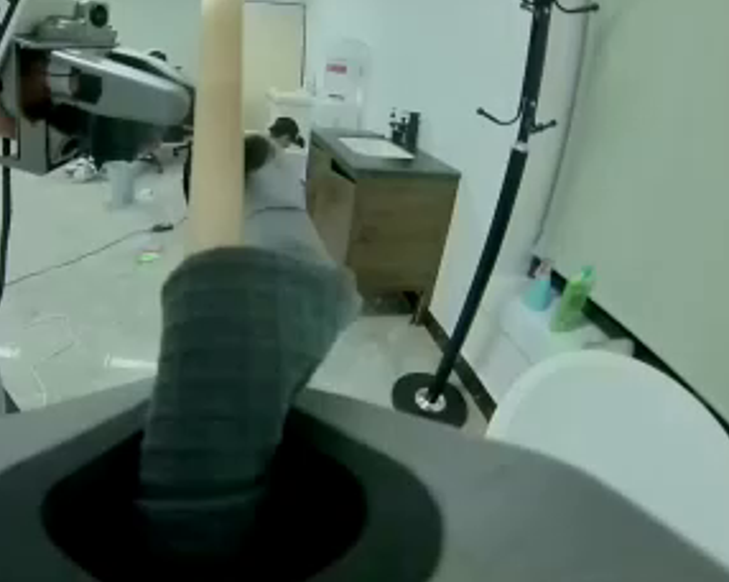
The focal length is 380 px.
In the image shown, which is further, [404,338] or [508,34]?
[404,338]

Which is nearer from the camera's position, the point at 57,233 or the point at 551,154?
the point at 551,154

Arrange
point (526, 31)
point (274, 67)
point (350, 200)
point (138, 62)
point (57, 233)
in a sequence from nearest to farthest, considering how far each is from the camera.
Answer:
1. point (138, 62)
2. point (526, 31)
3. point (350, 200)
4. point (57, 233)
5. point (274, 67)

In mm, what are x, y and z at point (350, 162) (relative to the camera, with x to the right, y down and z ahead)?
(-38, -506, 1512)

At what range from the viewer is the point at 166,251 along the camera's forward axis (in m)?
2.020

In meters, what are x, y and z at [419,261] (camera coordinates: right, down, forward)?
(0.241, -0.124, 1.781)

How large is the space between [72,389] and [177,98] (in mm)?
1387

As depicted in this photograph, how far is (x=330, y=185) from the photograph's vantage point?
1.750 m

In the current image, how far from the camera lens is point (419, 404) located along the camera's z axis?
151.5 centimetres

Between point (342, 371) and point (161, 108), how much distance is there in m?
1.517

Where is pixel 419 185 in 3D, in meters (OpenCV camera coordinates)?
(0.233, -0.413, 1.575)

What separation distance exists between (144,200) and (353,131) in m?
1.674

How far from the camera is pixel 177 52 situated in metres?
3.675

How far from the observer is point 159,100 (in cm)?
19.1

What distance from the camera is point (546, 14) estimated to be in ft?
2.781

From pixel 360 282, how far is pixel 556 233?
0.790 m

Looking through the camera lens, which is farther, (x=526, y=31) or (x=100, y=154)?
(x=526, y=31)

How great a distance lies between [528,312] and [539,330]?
0.093 metres

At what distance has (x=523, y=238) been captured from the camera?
5.015 feet

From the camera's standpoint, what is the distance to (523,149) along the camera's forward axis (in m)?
1.044

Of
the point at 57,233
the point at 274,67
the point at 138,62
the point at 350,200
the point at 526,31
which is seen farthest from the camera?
the point at 274,67

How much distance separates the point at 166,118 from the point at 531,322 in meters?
1.410

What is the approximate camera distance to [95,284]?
5.261ft
